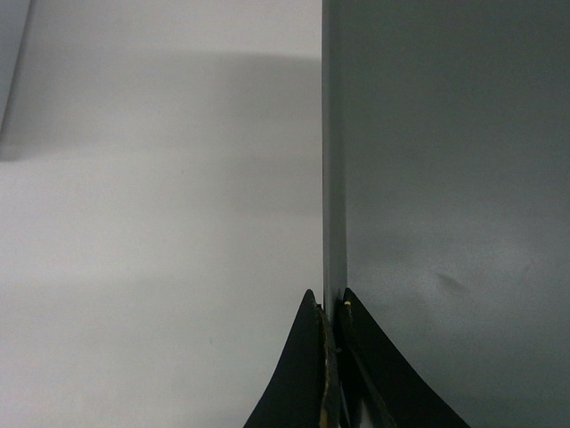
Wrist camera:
1. The spot at pixel (41, 83) vs the spot at pixel (413, 166): how much deeper into the scene is the first?
roughly 13.5 cm
2. please estimate depth for the spot at pixel (181, 246)
roughly 22.9 cm
3. whats closer to the camera the spot at pixel (253, 243) or the spot at pixel (430, 362)
the spot at pixel (430, 362)
4. Which is further into the scene, the spot at pixel (380, 71) or the spot at pixel (83, 242)?
the spot at pixel (83, 242)
5. Measure the straight-line distance from the spot at pixel (181, 246) to the spot at pixel (380, 71).
roughly 16.0 cm
